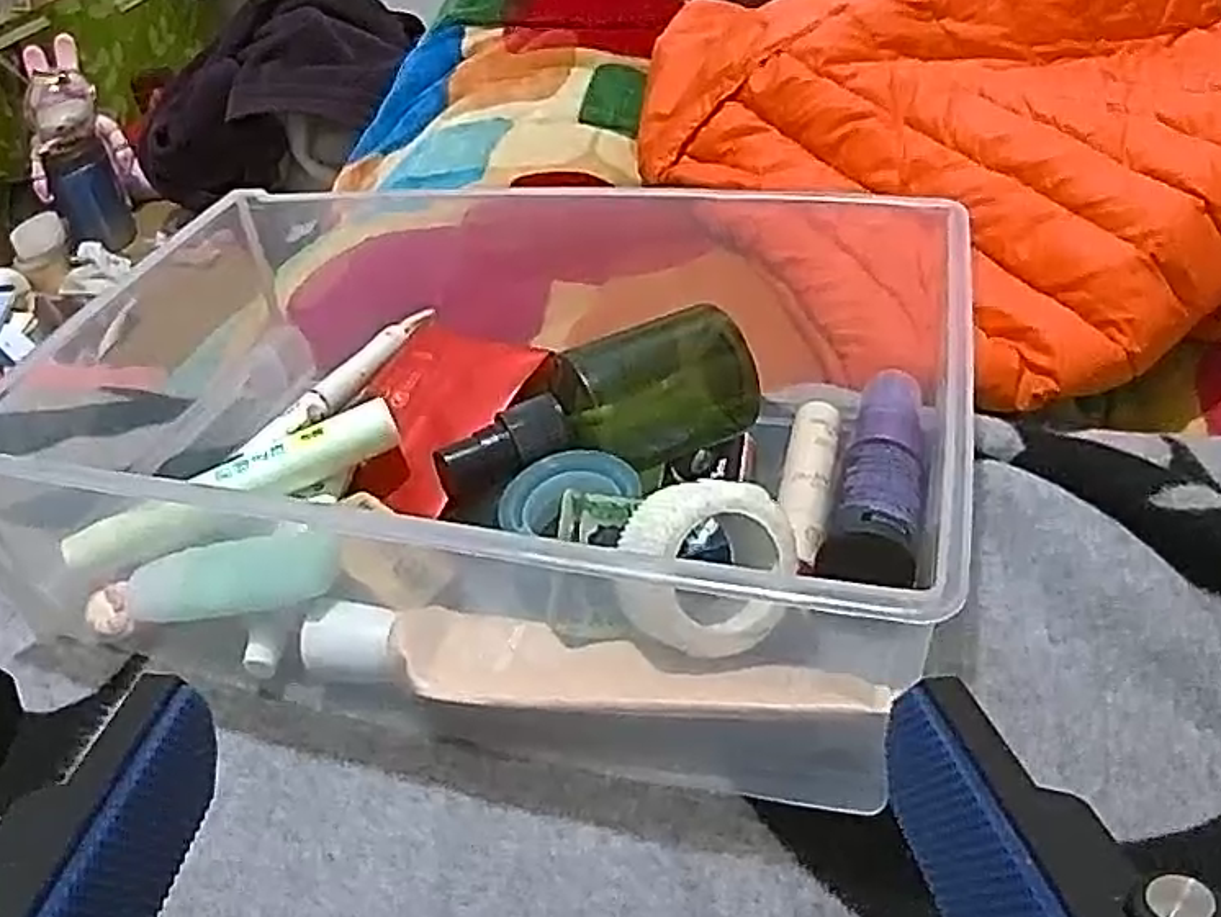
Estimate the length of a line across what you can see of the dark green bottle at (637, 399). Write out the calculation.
True size ≈ 9.7 cm
Opposite edges: (439, 470), (752, 359)
Apparent size = √((752 − 439)² + (470 − 359)²) = 332 px
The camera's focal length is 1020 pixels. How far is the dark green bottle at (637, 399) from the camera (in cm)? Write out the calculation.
Distance = focal length × true size ÷ apparent size = 1020 × 9.7 ÷ 332 = 29.8 cm
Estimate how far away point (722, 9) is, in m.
0.75
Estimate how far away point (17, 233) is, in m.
1.08
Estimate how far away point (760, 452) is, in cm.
30.8
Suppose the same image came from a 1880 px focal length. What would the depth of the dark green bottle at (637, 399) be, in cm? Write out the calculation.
Distance = focal length × true size ÷ apparent size = 1880 × 9.7 ÷ 332 = 54.9 cm
